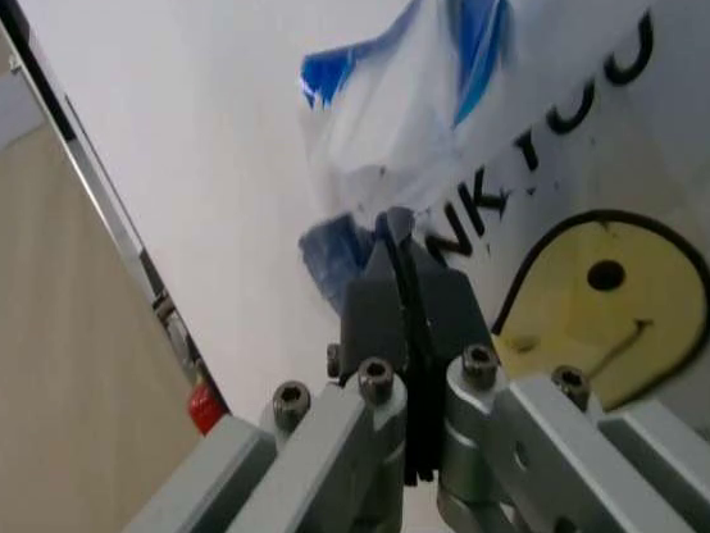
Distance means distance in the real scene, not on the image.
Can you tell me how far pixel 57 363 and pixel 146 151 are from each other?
1.397 meters

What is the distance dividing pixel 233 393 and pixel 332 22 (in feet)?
2.051

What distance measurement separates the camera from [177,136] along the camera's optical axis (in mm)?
615

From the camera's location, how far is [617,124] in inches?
10.52

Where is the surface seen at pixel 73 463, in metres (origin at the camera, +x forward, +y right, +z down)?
(1.666, -1.131, 0.593)

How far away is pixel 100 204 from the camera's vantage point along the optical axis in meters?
1.841

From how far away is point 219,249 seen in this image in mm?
660

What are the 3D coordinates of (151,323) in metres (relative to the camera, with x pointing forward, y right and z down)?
(1.866, -0.912, 0.192)

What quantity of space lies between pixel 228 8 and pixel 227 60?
0.155 feet

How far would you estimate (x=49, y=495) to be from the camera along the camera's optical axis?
1615mm

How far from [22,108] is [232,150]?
5.875ft

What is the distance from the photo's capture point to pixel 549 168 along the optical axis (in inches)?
11.46

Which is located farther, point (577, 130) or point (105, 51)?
point (105, 51)

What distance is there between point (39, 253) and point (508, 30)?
2.038m

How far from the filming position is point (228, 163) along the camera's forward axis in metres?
0.560

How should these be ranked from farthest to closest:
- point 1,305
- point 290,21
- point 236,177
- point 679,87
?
1. point 1,305
2. point 236,177
3. point 290,21
4. point 679,87

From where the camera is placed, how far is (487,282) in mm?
337

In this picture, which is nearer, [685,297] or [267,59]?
[685,297]

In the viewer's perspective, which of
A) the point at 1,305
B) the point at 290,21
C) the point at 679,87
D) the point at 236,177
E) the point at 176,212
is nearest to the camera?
the point at 679,87

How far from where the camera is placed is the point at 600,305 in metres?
0.295

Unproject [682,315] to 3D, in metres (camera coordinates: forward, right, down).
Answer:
(0.280, 0.221, 0.025)

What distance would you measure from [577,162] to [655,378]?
129 millimetres

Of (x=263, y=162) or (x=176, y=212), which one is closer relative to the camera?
(x=263, y=162)
